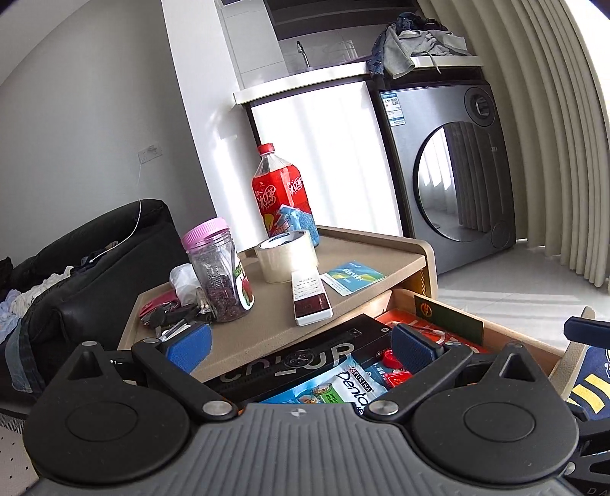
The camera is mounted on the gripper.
closer to viewer pixel (428,57) vs pixel (75,114): pixel (428,57)
camera range to pixel (137,389) (centimetres): 6.2
pixel (147,286) depth estimate (centimetres): 103.2
direct distance pixel (334,395)–pixel (428,57) (centimetres): 126.1
pixel (334,207) range from camera (centimetres): 110.0
pixel (147,281) camera distance (centimetres): 105.4
pixel (334,395) range from camera (centimetres): 26.0
